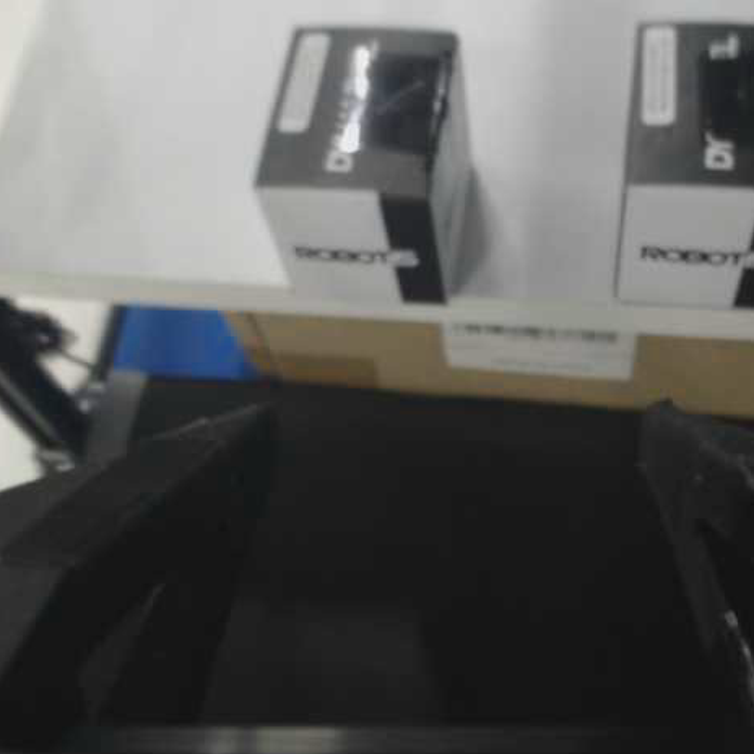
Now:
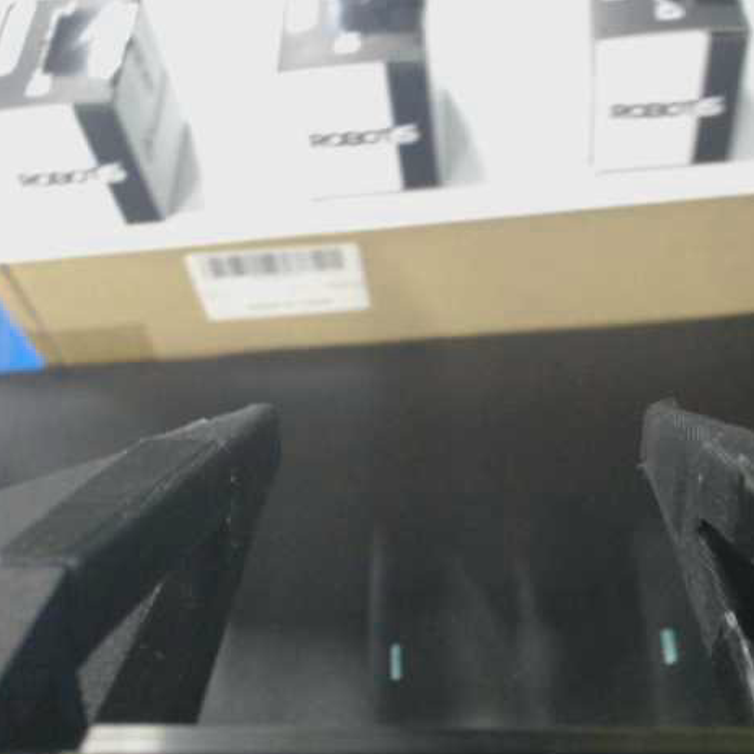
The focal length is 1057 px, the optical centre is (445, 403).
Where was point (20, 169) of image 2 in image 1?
[299, 242]
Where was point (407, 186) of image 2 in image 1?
[737, 307]
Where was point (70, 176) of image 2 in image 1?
[356, 255]
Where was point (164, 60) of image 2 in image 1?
[465, 108]
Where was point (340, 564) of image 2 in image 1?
[569, 676]
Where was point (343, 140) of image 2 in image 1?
[681, 258]
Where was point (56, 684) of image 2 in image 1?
on the gripper
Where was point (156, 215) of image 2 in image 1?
[440, 299]
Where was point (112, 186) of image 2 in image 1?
[399, 269]
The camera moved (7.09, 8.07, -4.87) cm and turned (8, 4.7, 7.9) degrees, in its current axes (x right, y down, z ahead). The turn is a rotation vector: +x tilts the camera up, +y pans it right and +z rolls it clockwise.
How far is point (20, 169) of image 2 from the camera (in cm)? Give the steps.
Match in image 1: (299, 242)
Lens distortion: small
Without the rotation = (299, 242) rotated by (-8, -4.7, -7.9) degrees = (201, 417)
Shift in y = 417 - 169 = 248 px
Pixels from centre = 417 - 403 = 14 px
Depth = (focal length * move down - pixels from centre * move ahead) / shift = (1057 * 8.07 - 14 * (-4.87)) / 248 = (8529.99 - (-68.18)) / 248 = 8598.17 / 248 = 34.7 cm
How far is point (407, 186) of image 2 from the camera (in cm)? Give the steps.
Match in image 1: (737, 307)
Lens distortion: small
Without the rotation = (737, 307) rotated by (-8, -4.7, -7.9) degrees = (639, 423)
Shift in y = 423 - 186 = 237 px
Pixels from centre = 423 - 403 = 20 px
Depth = (focal length * move down - pixels from centre * move ahead) / shift = (1057 * 8.07 - 20 * (-4.87)) / 237 = (8529.99 - (-97.4)) / 237 = 8627.39 / 237 = 36.4 cm
